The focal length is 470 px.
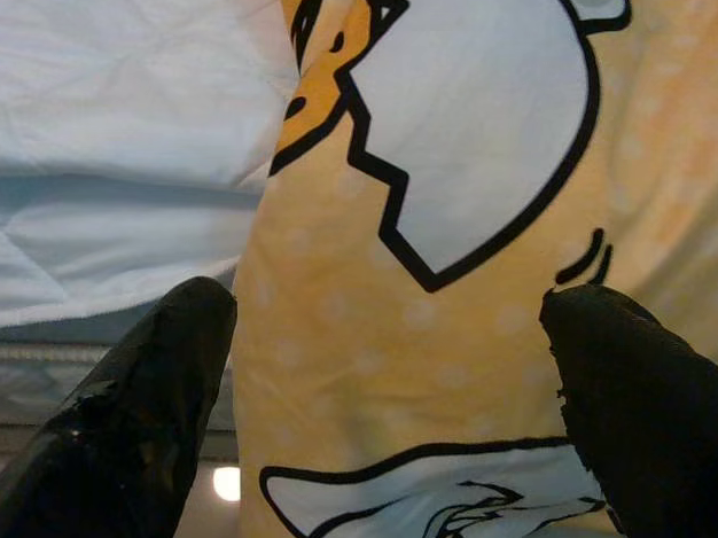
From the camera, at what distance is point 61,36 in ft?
0.73

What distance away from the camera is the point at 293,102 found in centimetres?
17.9

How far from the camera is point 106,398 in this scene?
0.204 feet

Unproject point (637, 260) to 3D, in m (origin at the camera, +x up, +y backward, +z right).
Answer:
(0.003, -0.175, 0.105)

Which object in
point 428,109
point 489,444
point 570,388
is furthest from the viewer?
point 489,444

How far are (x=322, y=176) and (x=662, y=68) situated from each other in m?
0.14

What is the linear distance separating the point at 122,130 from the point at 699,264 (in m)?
0.24

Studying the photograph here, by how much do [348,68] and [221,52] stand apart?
0.09 m

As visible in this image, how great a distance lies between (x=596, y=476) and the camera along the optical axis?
0.08 m

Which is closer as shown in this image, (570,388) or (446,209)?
(570,388)

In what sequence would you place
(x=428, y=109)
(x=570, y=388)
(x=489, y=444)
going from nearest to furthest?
(x=570, y=388), (x=428, y=109), (x=489, y=444)

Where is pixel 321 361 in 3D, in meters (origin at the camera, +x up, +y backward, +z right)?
(-0.037, -0.187, -0.015)

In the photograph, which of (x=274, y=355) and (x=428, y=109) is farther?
(x=274, y=355)

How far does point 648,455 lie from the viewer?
0.07 m

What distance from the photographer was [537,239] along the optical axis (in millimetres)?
166

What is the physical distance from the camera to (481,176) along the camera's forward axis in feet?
0.53

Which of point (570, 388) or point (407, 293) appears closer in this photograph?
point (570, 388)

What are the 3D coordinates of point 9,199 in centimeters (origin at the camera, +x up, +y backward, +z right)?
(2.9, -19.2, -14.5)

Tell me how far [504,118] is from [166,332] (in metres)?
0.13

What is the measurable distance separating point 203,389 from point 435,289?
0.352 feet

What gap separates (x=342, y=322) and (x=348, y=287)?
1.5 centimetres

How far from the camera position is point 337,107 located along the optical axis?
165mm

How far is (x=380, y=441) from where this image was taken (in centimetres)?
19.4
